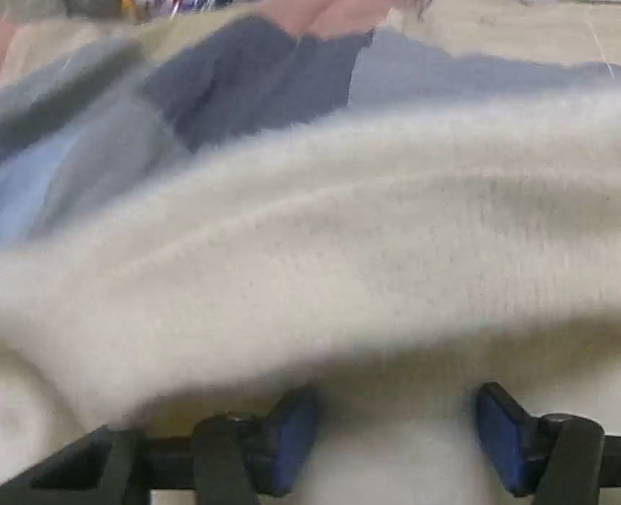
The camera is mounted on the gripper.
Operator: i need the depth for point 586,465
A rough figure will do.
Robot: I'd estimate 7cm.
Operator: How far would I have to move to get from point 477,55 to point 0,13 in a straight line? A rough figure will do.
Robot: Roughly 91cm in a straight line.
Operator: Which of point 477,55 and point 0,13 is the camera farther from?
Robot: The farther one is point 0,13.
